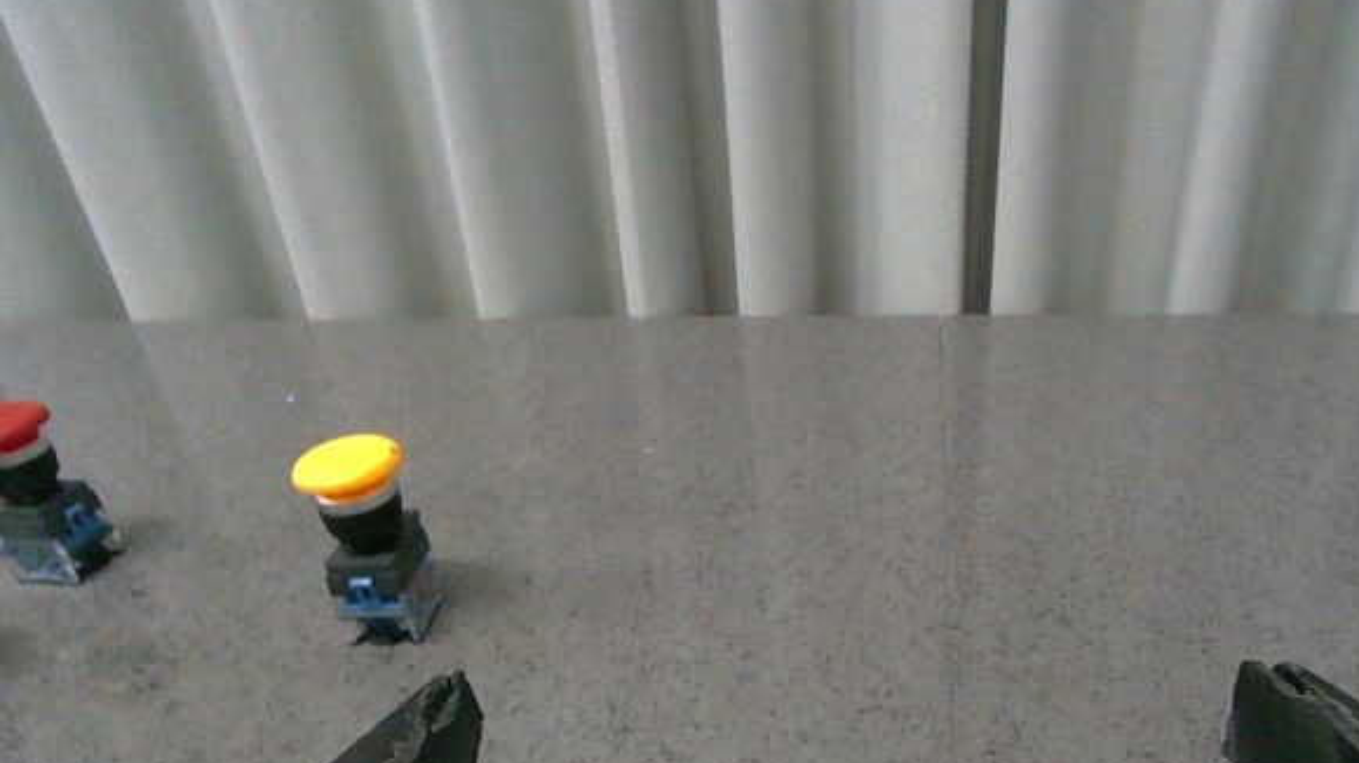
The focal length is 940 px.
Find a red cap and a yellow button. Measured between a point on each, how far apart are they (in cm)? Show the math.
Red cap: at (24, 419), depth ≈ 38.9 cm
Yellow button: at (353, 466), depth ≈ 33.5 cm
Gap in the image plane ≈ 16.4 cm
Depth gap = 38.9 - 33.5 = 5.4 cm
Straight-line distance = √(gap in the image plane² + depth gap²) = √(16.4² + 5.4²) = 17.3 cm
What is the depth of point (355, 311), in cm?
70.2
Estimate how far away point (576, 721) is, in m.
0.33
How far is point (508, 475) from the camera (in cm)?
48.0
